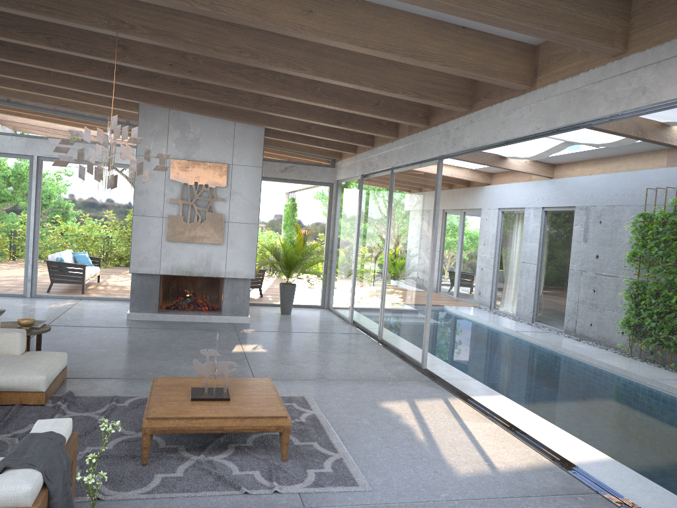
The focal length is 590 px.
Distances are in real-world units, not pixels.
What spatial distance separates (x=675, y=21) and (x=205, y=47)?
3.97 m

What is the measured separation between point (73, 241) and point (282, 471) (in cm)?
875

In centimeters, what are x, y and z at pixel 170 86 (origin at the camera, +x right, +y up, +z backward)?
(-225, 224, -783)

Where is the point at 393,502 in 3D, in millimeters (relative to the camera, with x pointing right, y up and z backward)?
(362, -1630, -3849)

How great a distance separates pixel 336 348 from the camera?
8.57 meters

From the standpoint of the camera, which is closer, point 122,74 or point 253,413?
point 253,413

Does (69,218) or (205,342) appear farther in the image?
(69,218)

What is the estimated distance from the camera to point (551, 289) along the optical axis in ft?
39.6

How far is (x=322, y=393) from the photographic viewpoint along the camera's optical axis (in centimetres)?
620

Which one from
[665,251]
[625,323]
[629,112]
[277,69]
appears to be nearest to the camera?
[629,112]

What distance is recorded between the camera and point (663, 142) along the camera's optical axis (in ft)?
25.8

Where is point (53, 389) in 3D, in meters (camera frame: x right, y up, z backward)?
(-2.66, -1.27, -5.47)

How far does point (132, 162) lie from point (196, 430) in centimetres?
198

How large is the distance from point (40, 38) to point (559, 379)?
7.57 m

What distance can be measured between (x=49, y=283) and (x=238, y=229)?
4178 mm

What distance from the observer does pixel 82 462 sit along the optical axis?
4085 mm

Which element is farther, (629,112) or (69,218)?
(69,218)

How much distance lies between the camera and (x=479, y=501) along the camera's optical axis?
395cm

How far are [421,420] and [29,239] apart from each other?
8.82 metres

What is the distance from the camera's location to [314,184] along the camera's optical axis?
12.3 meters

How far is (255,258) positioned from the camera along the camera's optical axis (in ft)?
32.9

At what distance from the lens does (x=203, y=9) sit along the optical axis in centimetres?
453

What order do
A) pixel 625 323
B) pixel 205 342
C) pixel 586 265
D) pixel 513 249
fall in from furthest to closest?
pixel 513 249 > pixel 586 265 > pixel 625 323 > pixel 205 342
